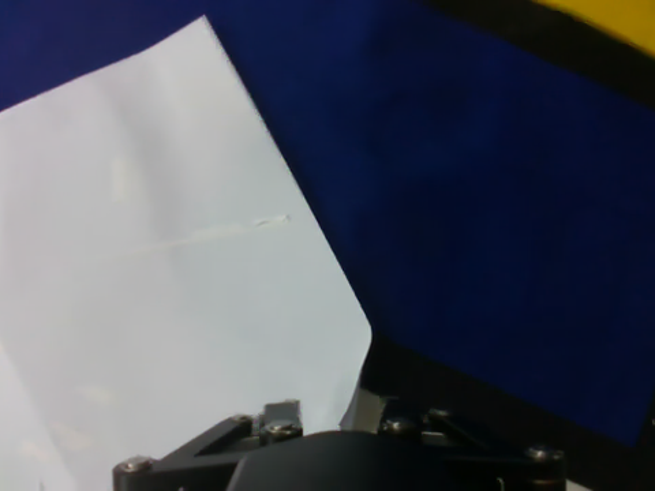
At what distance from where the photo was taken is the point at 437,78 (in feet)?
0.97

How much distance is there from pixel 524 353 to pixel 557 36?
155 millimetres

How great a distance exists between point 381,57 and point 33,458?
0.24 meters

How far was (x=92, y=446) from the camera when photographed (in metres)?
0.28

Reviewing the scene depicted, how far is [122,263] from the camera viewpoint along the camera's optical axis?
0.928ft

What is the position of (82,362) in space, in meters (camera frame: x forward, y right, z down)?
(0.280, -0.109, 0.052)

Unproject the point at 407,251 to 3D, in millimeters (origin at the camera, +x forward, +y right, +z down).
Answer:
(288, 38, 3)

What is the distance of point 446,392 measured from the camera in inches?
11.23

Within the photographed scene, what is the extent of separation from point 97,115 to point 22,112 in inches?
1.29

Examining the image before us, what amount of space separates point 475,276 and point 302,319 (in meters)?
0.08

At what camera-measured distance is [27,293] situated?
28.1 centimetres

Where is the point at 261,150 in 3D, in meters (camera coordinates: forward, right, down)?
(0.289, -0.031, -0.044)

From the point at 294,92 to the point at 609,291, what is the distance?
178 mm

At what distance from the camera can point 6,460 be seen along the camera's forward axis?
27.7cm

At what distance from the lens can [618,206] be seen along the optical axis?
0.964 feet

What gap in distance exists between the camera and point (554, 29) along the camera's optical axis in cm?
29.9

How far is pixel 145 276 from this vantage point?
28.3 cm

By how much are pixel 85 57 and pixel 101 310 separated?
11.6cm
